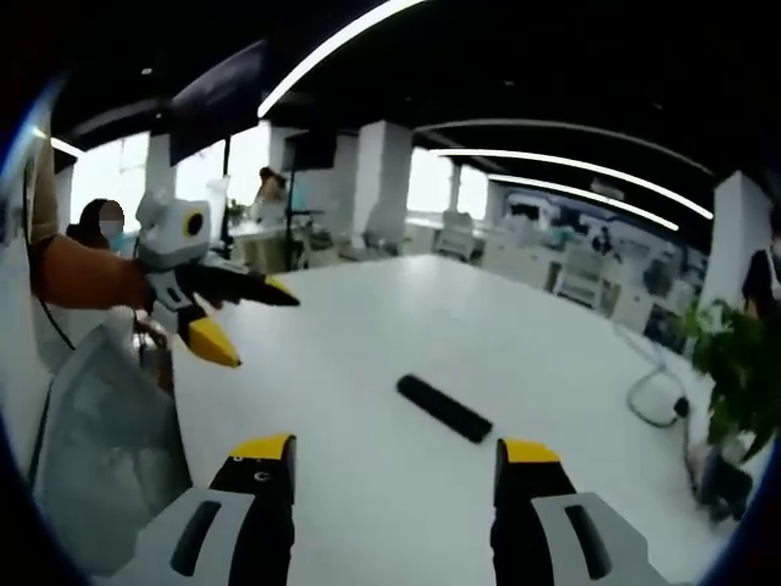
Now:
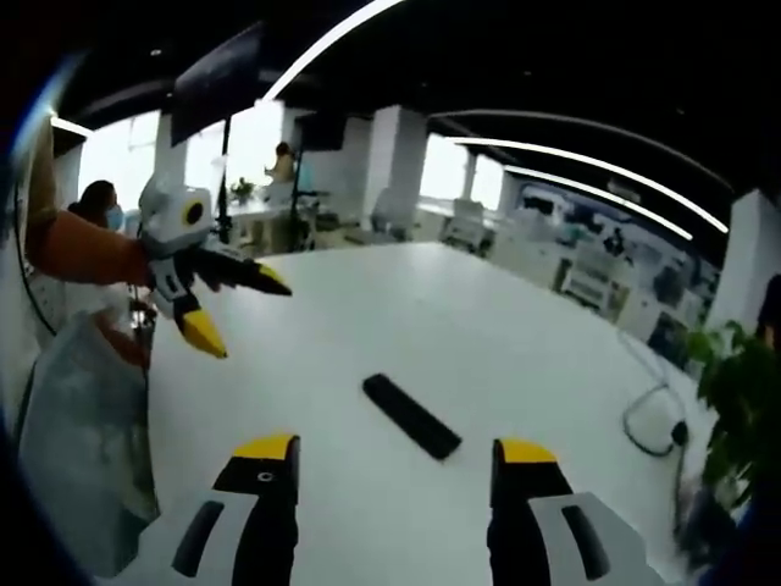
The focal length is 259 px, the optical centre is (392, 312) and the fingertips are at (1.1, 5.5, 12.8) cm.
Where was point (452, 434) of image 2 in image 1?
[484, 421]
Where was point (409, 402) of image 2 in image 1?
[441, 397]
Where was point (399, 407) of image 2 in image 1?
[433, 401]
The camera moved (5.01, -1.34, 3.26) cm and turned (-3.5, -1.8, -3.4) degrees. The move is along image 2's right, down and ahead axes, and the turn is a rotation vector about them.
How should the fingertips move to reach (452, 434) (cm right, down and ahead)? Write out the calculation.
Match in image 1: (484, 421)
Lens distortion: too large to triangulate
Depth ≈ 27.4 cm
Right of the camera ≈ 7.0 cm
Down from the camera ≈ 14.4 cm
Offset = (right, down, depth) - fingertips = (7.0, 14.4, 27.4) - (1.1, 5.5, 12.8) = (5.9, 8.9, 14.6) cm
Between the fingers? no
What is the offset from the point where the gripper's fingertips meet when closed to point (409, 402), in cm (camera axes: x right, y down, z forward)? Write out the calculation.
Match in image 1: (441, 397)
Lens distortion: small
Corrected for the turn = (441, 397) rotated by (3.5, 1.8, 3.4) degrees = (444, 383)
Disparity in x = 444 - 409 = 35 px
Pixels from centre = 444 - 392 = 52 px
Depth = (focal length * move right - pixels from centre * move ahead) / disparity = (259 * 5.01 - 52 * 3.26) / 35 = (1297.59 - 169.52) / 35 = 1128.07 / 35 = 32.2 cm
Right of the camera ≈ 2.2 cm
Down from the camera ≈ 11.7 cm
Offset = (right, down, depth) - fingertips = (2.2, 11.7, 32.2) - (1.1, 5.5, 12.8) = (1.1, 6.2, 19.4) cm
Between the fingers? no
